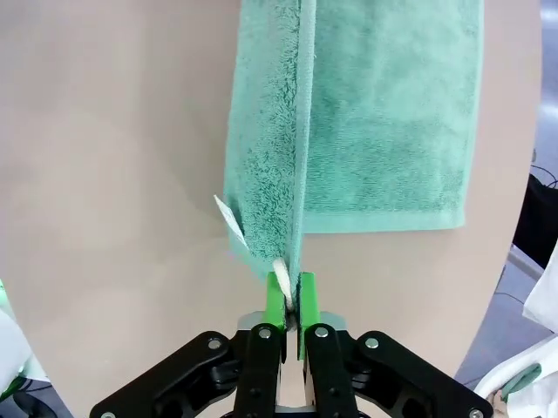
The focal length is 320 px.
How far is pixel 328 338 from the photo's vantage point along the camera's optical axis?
0.098 meters

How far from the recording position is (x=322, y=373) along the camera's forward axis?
8.3 centimetres

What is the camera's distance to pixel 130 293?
0.258 m

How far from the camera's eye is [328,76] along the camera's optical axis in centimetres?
22.0

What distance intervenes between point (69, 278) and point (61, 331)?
76 millimetres

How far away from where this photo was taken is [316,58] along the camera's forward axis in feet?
0.700

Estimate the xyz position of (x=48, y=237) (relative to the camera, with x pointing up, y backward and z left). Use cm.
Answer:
(-1.9, -22.5, 20.5)

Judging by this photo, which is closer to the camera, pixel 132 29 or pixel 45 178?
pixel 132 29

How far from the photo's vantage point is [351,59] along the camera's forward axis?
218 millimetres

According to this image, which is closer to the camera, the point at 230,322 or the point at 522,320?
the point at 230,322

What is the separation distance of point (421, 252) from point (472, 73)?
0.614 ft

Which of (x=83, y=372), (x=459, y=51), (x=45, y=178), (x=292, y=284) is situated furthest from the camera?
(x=83, y=372)

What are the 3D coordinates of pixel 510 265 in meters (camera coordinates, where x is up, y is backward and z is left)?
(-0.319, -1.622, -1.471)

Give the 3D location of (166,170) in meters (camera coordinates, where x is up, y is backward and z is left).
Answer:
(0.034, -0.227, 0.086)

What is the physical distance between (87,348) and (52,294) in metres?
0.073

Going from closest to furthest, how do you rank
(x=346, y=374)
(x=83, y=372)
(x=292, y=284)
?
(x=346, y=374)
(x=292, y=284)
(x=83, y=372)

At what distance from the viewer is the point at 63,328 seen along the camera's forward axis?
0.259 meters

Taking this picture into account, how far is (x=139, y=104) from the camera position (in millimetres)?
205

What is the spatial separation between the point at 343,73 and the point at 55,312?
1.135ft

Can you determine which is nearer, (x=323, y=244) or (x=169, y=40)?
(x=169, y=40)

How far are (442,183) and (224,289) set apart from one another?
0.225m

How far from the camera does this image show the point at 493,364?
2.067 m

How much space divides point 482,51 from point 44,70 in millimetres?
387
